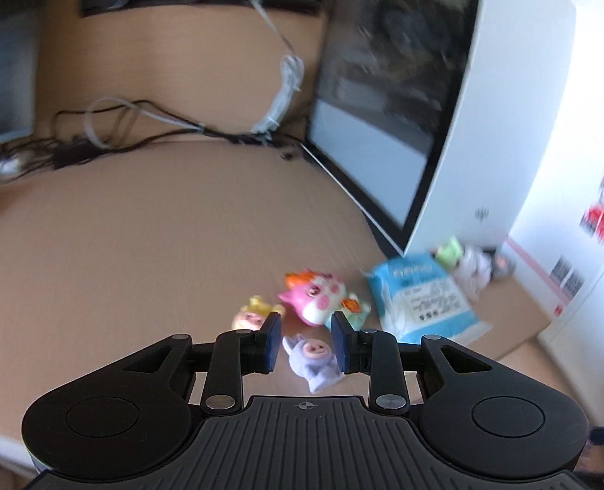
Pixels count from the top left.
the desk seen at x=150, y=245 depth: 31 cm
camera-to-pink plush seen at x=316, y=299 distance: 23 cm
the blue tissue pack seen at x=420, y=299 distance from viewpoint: 24 cm
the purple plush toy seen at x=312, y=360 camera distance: 19 cm
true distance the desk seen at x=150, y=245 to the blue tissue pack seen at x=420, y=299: 30 cm
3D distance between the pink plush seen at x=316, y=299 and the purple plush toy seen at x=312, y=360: 5 cm
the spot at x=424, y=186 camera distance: 27 cm
